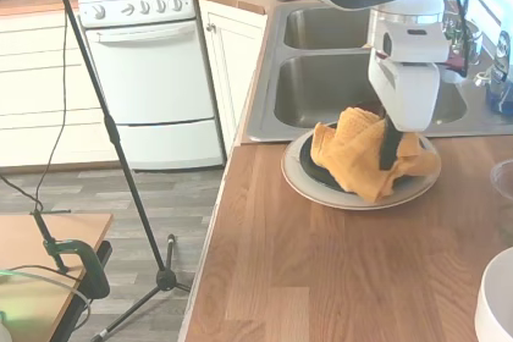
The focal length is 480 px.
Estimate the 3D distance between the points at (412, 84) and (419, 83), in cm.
0.8
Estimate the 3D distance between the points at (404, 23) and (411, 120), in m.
0.11
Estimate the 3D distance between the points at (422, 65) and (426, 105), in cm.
4.5
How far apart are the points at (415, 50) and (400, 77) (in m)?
0.03
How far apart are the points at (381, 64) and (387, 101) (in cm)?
7.5
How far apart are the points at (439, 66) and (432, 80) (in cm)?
1.8
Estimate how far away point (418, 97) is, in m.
0.53
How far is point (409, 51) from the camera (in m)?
0.52
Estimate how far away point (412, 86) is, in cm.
53.0
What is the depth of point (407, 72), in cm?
53.0
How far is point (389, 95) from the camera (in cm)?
59.6
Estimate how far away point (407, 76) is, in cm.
52.9
